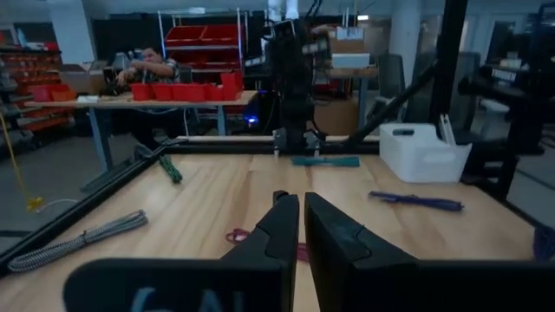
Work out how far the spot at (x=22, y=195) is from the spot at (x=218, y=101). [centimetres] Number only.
195
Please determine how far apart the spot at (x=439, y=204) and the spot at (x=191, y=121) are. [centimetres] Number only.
278
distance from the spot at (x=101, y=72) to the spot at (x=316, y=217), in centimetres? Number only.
340
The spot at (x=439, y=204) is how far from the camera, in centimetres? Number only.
48
